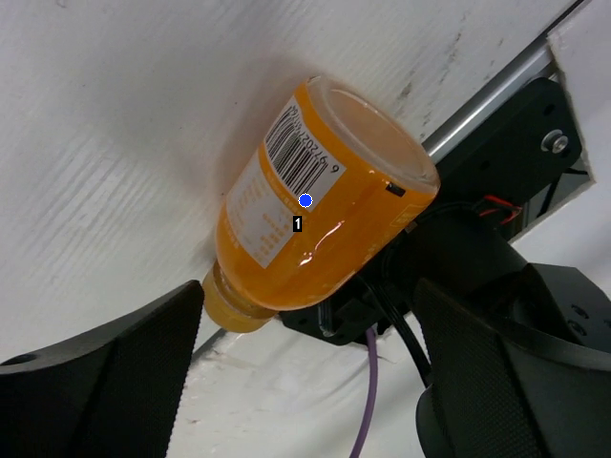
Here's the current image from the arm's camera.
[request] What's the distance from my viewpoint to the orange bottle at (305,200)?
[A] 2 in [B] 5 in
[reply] B
